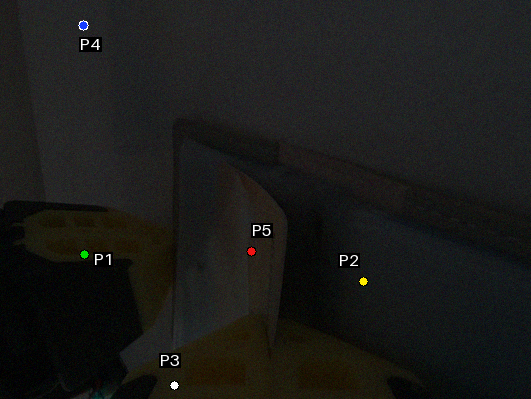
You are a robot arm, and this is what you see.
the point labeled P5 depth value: 10.2 cm.
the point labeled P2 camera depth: 8.1 cm.
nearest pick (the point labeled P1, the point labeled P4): The point labeled P1.
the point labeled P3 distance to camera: 6.1 cm.
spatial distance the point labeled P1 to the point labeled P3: 8.8 cm.
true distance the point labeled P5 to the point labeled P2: 3.4 cm.
